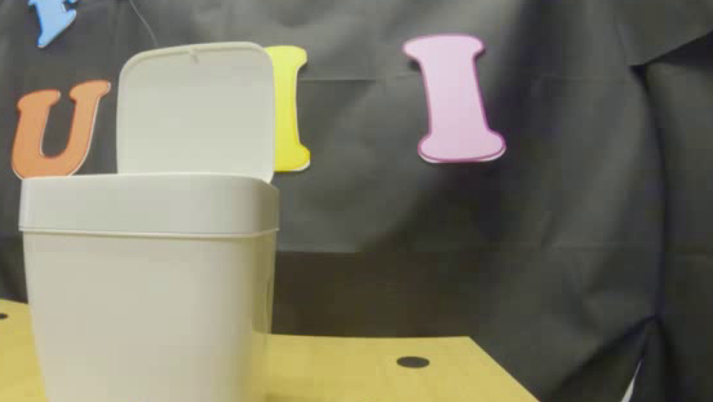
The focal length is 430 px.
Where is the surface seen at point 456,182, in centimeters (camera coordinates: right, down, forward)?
(18.5, -3.9, 74.4)

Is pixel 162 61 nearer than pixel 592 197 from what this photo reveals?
Yes

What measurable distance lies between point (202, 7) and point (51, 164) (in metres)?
0.571

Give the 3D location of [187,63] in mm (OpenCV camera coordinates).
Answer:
(-184, -185, 425)

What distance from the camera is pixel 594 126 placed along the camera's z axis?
28.65 inches

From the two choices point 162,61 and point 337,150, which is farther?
point 337,150

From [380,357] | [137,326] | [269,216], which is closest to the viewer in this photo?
[137,326]

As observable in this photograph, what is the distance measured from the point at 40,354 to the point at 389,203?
614 mm

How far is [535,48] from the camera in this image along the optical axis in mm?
748

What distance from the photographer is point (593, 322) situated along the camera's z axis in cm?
69.4

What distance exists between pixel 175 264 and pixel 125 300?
5.0 centimetres

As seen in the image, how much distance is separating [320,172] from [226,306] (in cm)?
52.2

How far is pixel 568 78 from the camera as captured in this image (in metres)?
0.739

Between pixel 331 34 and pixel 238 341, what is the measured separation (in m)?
0.740

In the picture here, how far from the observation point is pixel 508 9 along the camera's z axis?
75.9 cm

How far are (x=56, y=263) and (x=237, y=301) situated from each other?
144 millimetres

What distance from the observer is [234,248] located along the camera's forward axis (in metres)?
0.269

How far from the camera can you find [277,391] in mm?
493

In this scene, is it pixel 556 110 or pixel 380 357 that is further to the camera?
pixel 556 110

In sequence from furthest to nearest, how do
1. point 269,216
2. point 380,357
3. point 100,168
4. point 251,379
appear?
point 100,168
point 380,357
point 269,216
point 251,379

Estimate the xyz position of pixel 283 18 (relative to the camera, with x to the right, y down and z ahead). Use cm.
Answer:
(-13.5, -45.6, 81.7)

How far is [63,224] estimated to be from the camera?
0.799 ft

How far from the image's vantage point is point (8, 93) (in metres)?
0.808
